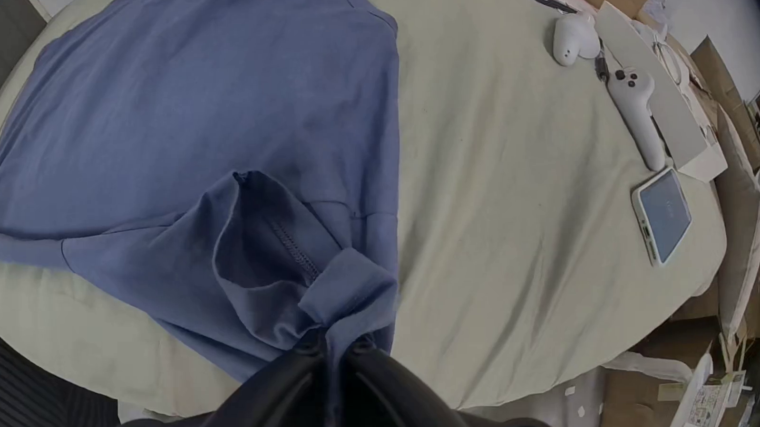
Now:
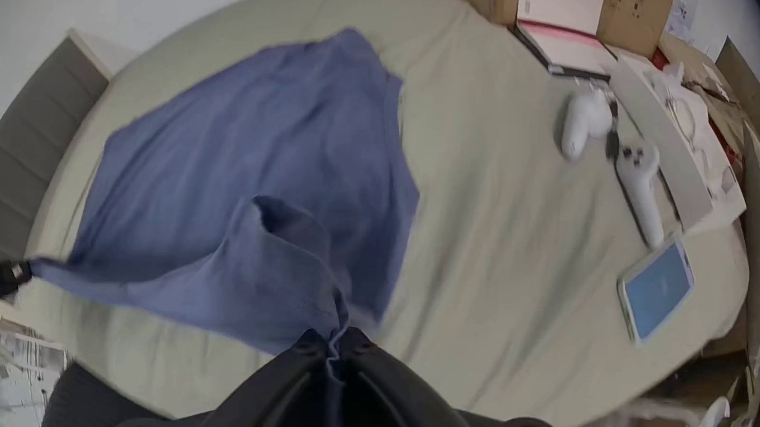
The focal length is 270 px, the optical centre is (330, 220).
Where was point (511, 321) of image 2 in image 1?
[537, 223]
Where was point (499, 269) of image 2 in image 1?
[511, 154]
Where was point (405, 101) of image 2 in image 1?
out of view
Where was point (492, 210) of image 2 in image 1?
[491, 89]
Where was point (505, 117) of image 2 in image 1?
[490, 15]
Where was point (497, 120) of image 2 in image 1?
[483, 15]
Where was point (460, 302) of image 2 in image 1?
[468, 191]
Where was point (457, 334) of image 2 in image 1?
[470, 238]
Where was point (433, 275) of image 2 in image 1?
[424, 151]
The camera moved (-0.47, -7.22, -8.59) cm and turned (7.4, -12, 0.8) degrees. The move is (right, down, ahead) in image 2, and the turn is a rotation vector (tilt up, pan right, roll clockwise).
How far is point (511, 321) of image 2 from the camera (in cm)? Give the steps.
In image 1: (537, 223)
Lens distortion: too large to triangulate
Estimated depth ≈ 19.0 cm
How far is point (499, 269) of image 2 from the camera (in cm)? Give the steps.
In image 1: (511, 154)
Lens distortion: too large to triangulate
Estimated depth ≈ 21.2 cm
